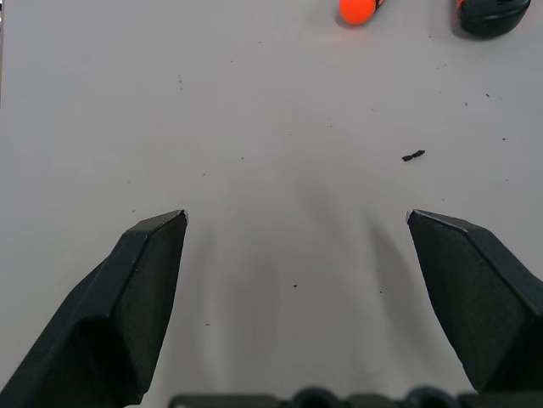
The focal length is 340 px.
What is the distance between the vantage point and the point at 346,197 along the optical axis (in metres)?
0.14

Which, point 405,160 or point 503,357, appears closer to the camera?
point 503,357

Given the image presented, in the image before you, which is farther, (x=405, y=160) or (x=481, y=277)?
(x=405, y=160)

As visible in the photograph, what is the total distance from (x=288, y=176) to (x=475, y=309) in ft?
0.30

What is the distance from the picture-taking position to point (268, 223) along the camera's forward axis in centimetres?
13.8

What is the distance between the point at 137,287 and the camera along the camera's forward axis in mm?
67

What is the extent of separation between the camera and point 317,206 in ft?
0.46

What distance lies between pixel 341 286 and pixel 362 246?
0.70 inches

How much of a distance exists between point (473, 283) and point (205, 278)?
0.298ft

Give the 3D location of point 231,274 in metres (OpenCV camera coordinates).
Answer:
(-0.016, 0.026, 0.130)

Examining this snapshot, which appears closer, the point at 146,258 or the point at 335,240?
the point at 146,258

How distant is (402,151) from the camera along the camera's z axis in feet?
0.48

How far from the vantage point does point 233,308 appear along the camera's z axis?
0.12 meters

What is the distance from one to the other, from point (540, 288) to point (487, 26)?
0.16 meters

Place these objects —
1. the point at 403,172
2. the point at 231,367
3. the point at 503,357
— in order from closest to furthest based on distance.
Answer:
the point at 503,357 → the point at 231,367 → the point at 403,172

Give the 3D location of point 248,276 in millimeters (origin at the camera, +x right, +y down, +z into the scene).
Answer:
(-9, 27, 129)

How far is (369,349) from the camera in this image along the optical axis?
113mm

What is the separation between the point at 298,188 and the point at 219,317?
0.06m

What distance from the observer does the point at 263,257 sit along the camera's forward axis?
0.432 feet

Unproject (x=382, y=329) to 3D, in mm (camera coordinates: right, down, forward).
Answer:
(38, 43, 116)

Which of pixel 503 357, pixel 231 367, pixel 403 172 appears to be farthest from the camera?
pixel 403 172

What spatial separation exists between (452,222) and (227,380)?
88 millimetres

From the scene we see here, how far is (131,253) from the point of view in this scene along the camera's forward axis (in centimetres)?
7.0
